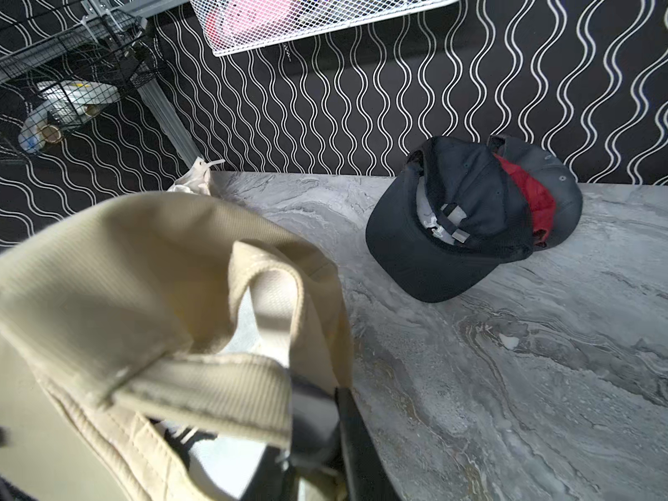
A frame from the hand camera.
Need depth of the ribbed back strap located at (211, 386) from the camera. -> It's about 0.087 meters away.
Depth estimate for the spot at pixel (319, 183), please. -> That's 0.693 meters.
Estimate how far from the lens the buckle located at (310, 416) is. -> I'd say 0.076 meters.
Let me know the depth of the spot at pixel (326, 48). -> Its depth is about 0.522 meters.
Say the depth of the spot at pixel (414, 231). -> It's 0.420 meters away.
